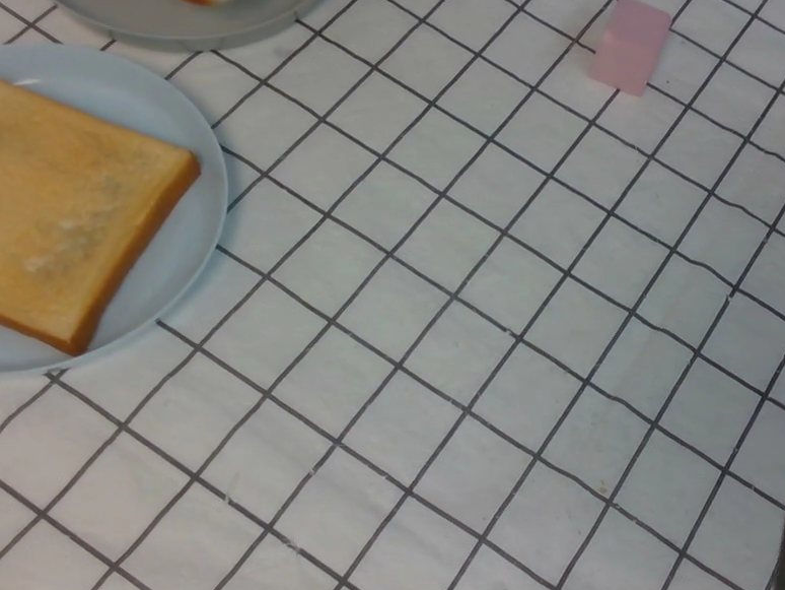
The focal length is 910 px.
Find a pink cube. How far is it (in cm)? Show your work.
Position in the image: (637, 26)
Endpoints: (614, 86), (647, 5)
Size in the image = sqrt((647 - 614)^2 + (86 - 5)^2) = 87 px
Actual size: about 4.9 cm
Distance = focal length * actual size / size in the image = 910 * 4.9 / 87 = 51.3 cm
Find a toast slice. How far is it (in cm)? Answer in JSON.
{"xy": [11, 230], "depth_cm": 40.5}
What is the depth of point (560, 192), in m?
0.508
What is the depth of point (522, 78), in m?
0.544
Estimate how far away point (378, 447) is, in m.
0.425
